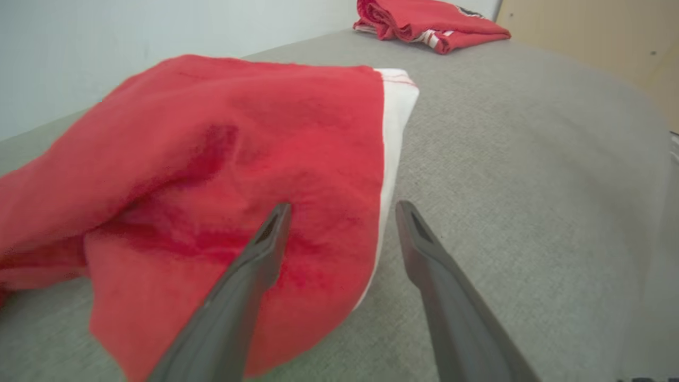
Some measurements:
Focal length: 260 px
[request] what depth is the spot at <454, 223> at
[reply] roughly 15.4 cm
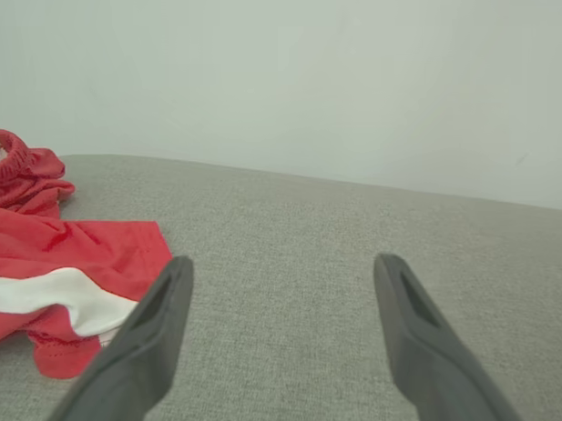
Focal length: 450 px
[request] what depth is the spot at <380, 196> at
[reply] roughly 42.4 cm
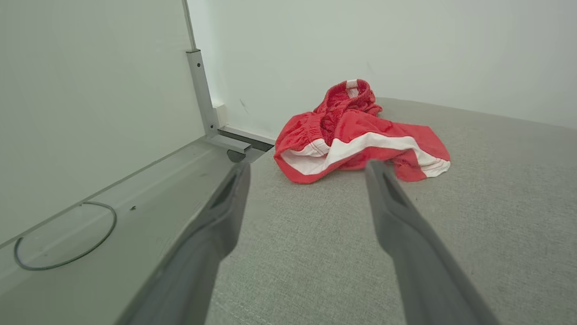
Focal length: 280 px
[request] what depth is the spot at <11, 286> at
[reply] roughly 67.6 cm
